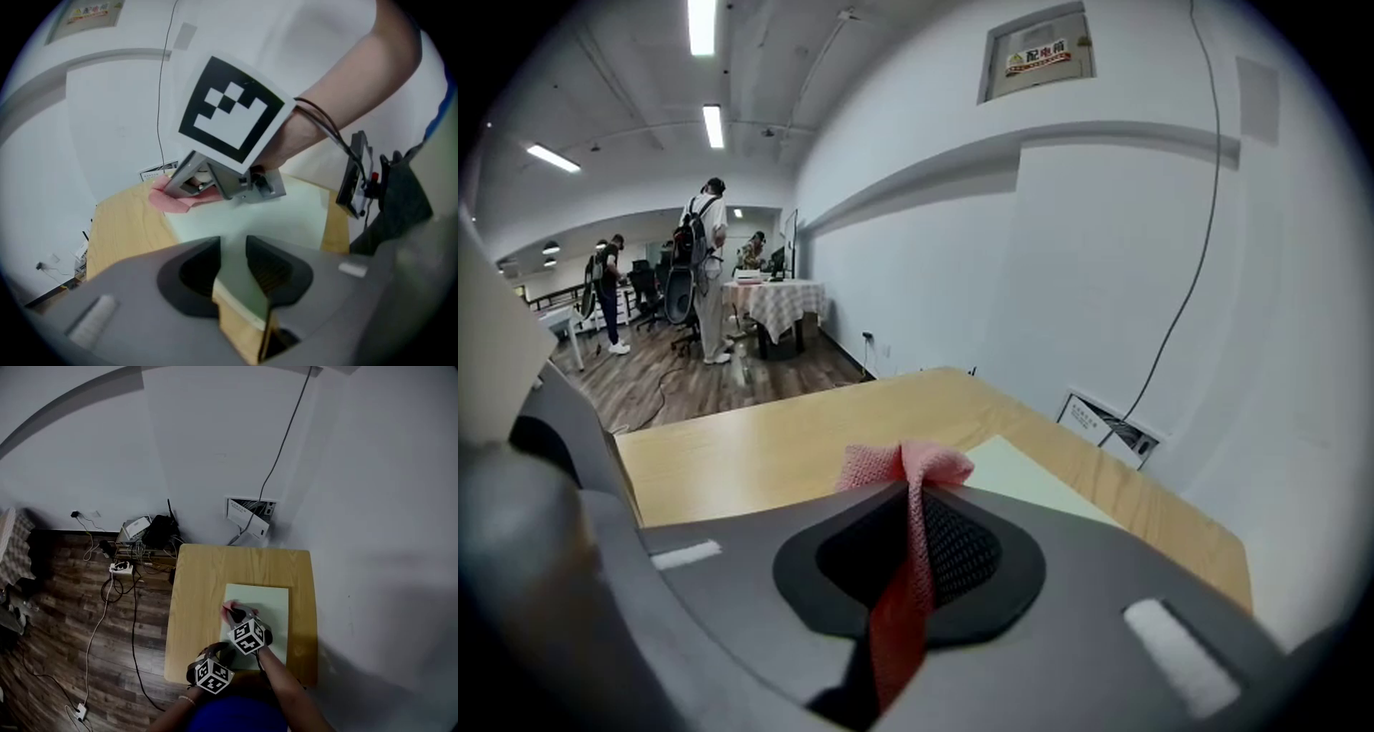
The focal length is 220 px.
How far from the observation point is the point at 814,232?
8.489 feet

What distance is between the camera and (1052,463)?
228 millimetres

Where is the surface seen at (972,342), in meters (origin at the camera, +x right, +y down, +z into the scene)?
(0.259, -0.105, 0.966)

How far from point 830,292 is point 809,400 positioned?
2.38 meters

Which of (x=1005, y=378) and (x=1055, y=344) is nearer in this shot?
(x=1055, y=344)

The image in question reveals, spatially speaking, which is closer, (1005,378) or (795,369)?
(1005,378)

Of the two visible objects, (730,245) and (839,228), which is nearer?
(839,228)

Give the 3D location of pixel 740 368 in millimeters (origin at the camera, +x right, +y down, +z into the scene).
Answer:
(-1650, 20, 1724)

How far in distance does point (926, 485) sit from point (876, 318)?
1588 mm

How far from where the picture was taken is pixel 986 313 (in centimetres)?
88.8

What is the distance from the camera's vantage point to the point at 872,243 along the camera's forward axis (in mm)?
1490

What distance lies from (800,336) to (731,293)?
0.82 meters

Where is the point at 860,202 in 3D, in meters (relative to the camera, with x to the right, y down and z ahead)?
(-0.458, -1.354, 1.535)

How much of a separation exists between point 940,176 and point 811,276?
2569 mm

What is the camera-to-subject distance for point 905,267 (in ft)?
4.12

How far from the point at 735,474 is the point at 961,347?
38.03 inches

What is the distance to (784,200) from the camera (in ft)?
10.67

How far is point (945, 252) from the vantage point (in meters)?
1.00

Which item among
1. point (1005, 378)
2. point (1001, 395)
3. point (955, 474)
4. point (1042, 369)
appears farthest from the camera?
point (1005, 378)

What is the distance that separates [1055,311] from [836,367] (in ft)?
6.17

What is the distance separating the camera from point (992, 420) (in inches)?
11.79

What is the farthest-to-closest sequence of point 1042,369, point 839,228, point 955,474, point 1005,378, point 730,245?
point 730,245
point 839,228
point 1005,378
point 1042,369
point 955,474

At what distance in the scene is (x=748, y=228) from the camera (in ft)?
10.76
